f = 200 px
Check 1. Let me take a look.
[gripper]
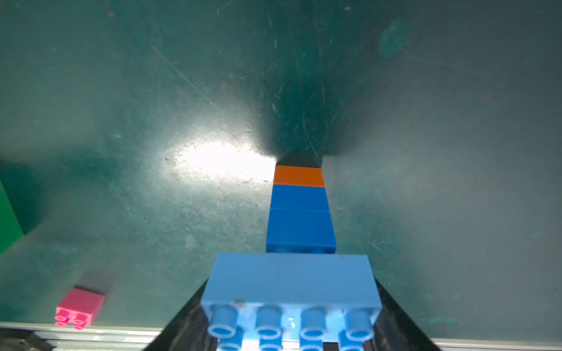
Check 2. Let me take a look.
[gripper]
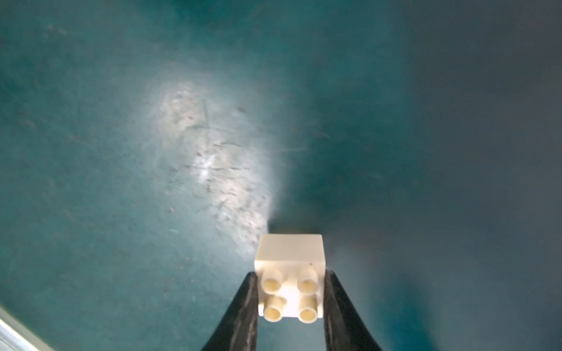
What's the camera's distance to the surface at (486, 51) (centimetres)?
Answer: 8.3 cm
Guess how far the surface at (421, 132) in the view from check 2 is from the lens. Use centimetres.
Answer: 9.4 cm
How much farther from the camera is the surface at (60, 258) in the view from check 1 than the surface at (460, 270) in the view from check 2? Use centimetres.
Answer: 7.7 cm
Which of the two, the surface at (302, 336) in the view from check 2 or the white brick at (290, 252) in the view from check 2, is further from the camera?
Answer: the surface at (302, 336) in the view from check 2
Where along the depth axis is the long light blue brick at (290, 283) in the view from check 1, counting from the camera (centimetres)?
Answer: 7.0 cm
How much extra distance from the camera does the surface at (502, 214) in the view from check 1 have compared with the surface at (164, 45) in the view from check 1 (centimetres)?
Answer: 5.4 cm
